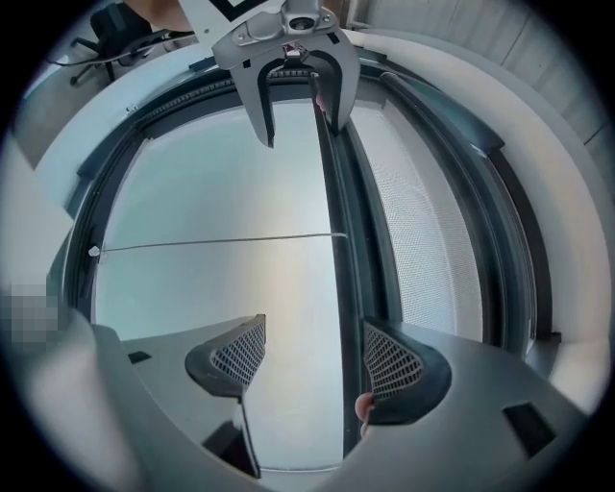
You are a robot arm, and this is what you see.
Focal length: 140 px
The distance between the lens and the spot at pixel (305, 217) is 18.9 centimetres.
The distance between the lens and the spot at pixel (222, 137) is 23.6 centimetres.
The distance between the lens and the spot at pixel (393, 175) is 21.9 centimetres.
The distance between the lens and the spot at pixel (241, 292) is 15.8 centimetres.
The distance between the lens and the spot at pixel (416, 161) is 22.3 centimetres.
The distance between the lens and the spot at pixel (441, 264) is 17.6 centimetres.
